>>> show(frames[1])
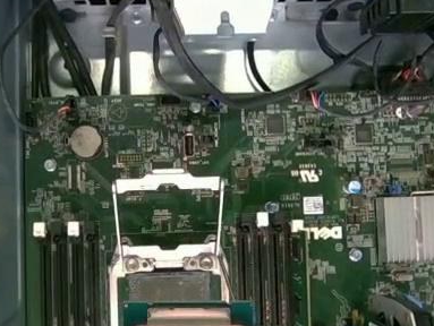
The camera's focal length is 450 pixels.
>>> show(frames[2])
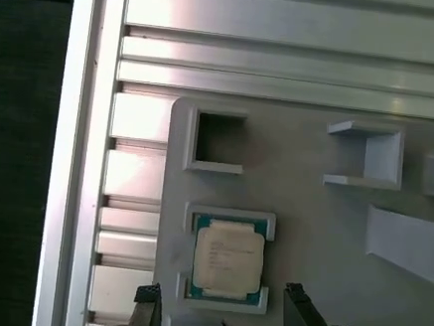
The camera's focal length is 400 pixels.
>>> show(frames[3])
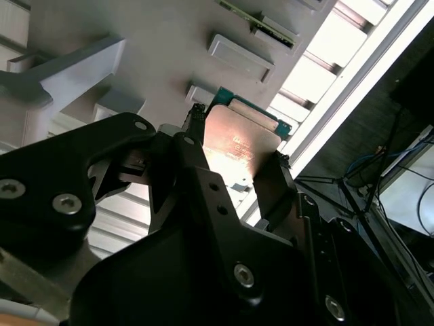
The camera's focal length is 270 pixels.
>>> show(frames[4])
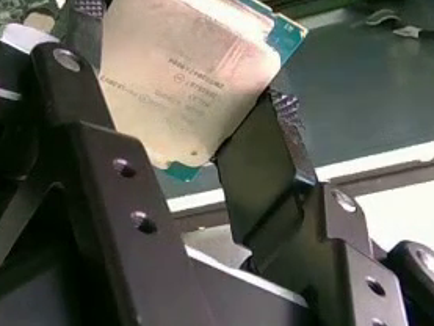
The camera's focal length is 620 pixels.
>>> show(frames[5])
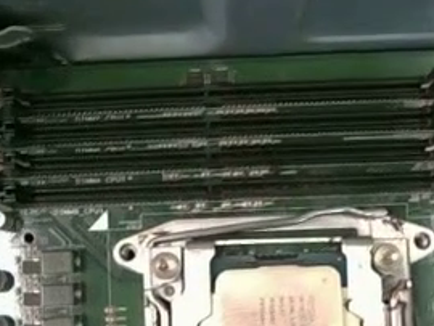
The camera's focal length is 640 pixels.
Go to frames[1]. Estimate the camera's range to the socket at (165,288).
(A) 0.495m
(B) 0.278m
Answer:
B
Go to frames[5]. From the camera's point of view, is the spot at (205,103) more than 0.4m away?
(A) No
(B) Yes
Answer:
A
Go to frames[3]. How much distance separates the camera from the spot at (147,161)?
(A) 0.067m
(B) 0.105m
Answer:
B
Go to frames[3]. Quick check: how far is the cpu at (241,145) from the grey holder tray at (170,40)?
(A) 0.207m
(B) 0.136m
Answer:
B
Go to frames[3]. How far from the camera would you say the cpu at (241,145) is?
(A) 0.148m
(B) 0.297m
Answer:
A
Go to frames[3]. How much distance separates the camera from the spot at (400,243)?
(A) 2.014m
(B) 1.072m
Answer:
B
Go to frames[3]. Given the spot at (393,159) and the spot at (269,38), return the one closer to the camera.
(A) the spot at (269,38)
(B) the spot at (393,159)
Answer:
A
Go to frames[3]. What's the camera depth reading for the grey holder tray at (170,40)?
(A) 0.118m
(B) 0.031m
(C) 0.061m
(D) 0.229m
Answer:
D
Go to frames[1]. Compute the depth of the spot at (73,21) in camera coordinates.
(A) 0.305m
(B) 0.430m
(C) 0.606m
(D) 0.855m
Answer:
A
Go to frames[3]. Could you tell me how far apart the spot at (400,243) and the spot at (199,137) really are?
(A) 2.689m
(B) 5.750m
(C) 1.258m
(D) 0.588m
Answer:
C
